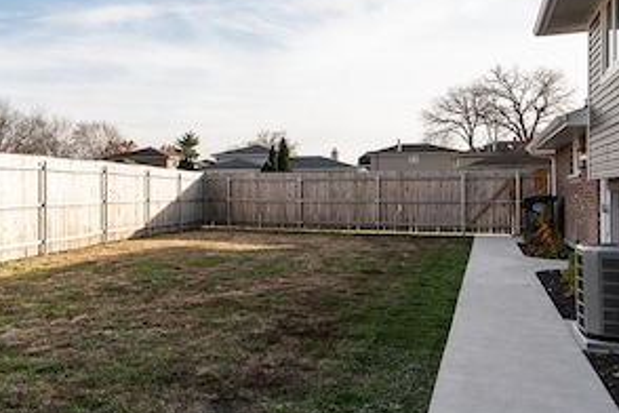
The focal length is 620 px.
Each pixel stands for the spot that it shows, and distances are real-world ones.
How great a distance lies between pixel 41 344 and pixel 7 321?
1.22 m

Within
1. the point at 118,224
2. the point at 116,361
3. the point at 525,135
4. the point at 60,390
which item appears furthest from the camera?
the point at 525,135

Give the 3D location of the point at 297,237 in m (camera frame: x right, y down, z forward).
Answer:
(-0.41, 0.85, 17.75)

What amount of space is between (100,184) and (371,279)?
7.95 m

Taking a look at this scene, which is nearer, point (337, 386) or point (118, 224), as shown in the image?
point (337, 386)

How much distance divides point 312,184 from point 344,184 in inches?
41.3

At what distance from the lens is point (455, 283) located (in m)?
9.87

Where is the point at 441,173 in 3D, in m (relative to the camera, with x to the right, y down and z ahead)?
(3.96, -1.05, 20.12)

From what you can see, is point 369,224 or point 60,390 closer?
point 60,390

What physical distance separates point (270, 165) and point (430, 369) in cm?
2853

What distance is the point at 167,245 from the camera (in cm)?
1487

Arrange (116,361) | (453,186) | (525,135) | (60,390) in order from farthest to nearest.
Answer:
(525,135) → (453,186) → (116,361) → (60,390)

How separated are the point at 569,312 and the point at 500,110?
1793 inches

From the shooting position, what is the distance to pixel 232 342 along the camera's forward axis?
5.87 m

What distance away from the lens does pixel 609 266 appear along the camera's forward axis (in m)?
5.78

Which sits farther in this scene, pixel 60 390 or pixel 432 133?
pixel 432 133

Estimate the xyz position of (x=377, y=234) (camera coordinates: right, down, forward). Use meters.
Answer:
(1.89, 0.81, 18.73)

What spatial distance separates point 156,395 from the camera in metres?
4.30

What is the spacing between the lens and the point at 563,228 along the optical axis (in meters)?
16.4

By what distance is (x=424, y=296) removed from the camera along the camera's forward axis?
28.5 feet

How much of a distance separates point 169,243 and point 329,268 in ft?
18.8

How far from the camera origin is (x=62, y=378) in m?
4.59

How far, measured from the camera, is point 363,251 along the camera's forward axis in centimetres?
1406
